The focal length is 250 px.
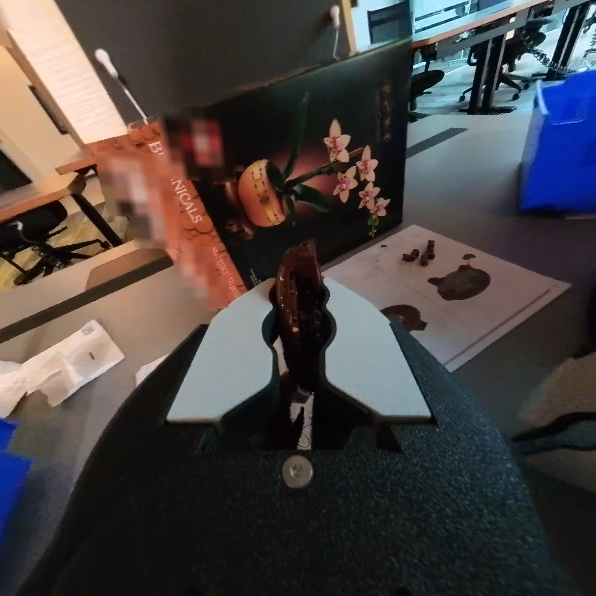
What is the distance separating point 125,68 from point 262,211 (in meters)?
0.19

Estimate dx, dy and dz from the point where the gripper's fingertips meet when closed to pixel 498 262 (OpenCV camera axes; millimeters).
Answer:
(211, -29, 119)

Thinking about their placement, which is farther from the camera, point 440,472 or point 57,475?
point 57,475

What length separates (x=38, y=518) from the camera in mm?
186

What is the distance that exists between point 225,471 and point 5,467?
0.878ft

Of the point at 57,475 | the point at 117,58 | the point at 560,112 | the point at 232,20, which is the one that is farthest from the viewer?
the point at 560,112

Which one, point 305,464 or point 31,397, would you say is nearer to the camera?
point 305,464

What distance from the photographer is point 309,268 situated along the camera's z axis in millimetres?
111

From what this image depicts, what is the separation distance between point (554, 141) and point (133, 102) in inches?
16.61

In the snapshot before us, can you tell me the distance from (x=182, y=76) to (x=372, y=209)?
9.92 inches

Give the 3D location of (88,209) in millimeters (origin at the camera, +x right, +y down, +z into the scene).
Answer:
(-1329, -563, 1587)

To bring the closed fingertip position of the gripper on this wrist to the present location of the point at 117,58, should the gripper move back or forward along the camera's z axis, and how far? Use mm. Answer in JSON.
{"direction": "forward", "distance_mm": 97}

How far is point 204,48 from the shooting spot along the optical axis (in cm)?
26.1

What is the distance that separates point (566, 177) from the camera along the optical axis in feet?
0.85

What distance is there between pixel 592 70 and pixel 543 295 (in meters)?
0.35

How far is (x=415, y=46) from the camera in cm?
172.0

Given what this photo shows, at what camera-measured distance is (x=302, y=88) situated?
20.9 cm

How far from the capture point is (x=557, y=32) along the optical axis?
2.96 metres

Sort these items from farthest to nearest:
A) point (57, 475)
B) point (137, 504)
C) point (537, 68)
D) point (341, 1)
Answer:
point (537, 68) → point (341, 1) → point (57, 475) → point (137, 504)

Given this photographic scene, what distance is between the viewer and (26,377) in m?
0.29

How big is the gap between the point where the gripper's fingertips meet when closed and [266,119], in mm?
158

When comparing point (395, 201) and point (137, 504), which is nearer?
point (137, 504)

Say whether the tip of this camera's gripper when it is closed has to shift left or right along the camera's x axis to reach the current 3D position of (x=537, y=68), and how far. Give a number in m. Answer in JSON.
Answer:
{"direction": "right", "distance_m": 2.740}

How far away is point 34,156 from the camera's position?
3000mm

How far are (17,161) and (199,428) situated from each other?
4753 mm

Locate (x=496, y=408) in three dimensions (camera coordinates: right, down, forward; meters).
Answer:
(0.135, 0.075, 0.170)

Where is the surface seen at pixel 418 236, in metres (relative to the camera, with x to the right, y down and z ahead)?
(0.157, -0.081, 0.327)
